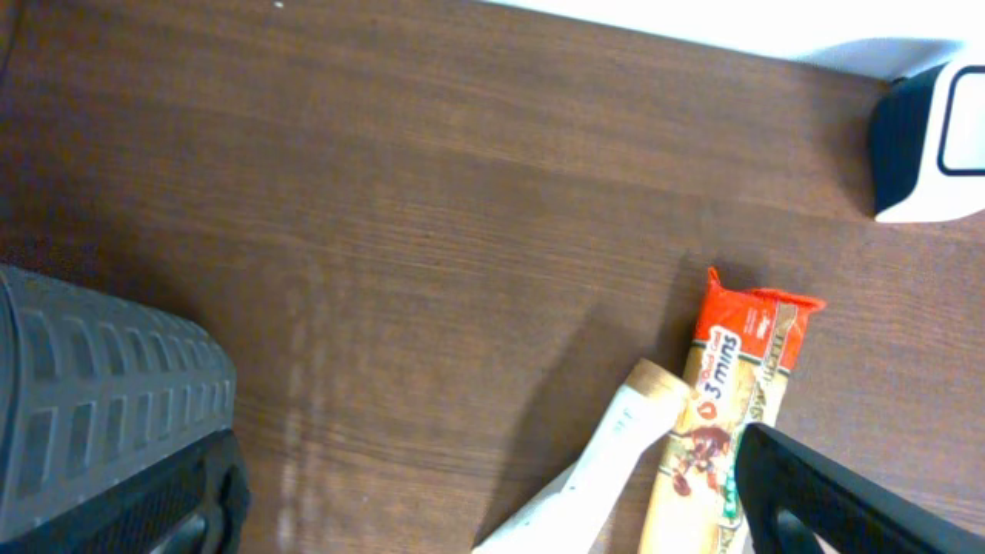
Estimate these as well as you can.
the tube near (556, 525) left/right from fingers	Right: 2.0 inches
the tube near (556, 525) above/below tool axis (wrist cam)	Down: 11.0 inches
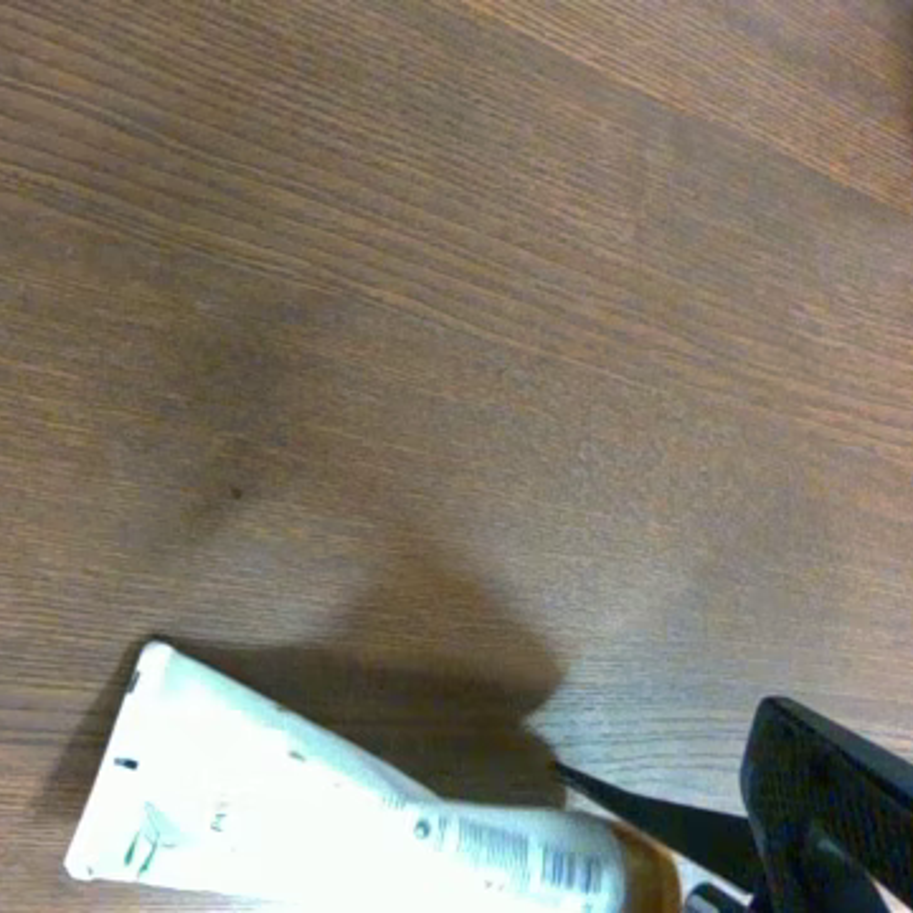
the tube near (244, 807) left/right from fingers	Left: 1.3 inches
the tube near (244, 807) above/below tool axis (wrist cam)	Down: 6.1 inches
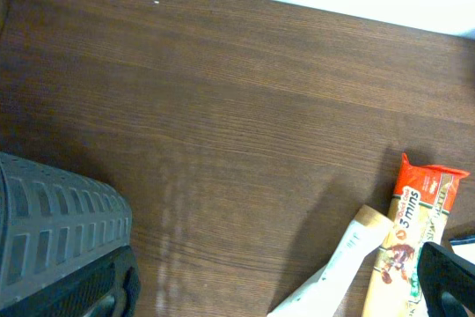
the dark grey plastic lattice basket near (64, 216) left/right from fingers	Left: 6.5 inches
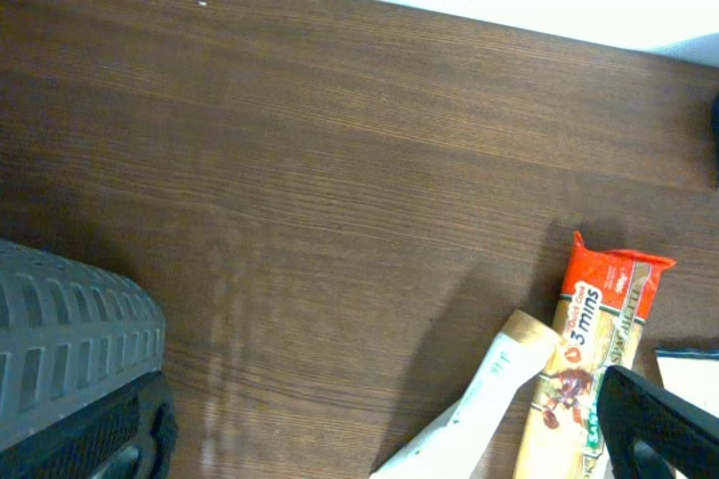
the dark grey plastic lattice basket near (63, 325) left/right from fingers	Left: 6.5 inches
